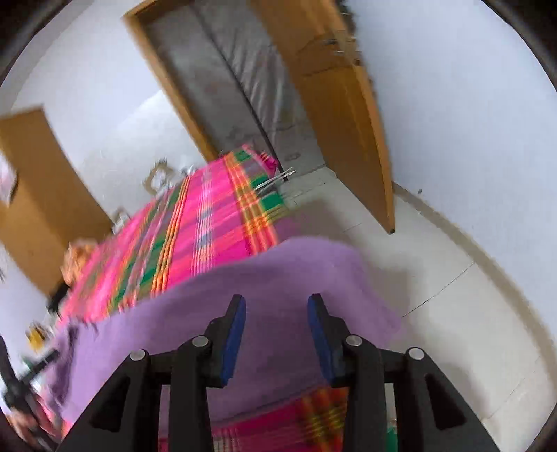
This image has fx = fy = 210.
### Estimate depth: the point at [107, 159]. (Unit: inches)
About 43.8 inches.

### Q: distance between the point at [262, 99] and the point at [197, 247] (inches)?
About 63.3 inches.

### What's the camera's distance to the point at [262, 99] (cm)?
About 139.8 centimeters.

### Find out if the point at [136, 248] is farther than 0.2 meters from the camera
Yes.

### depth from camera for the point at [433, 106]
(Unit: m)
About 0.486 meters.

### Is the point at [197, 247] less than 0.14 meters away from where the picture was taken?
No.

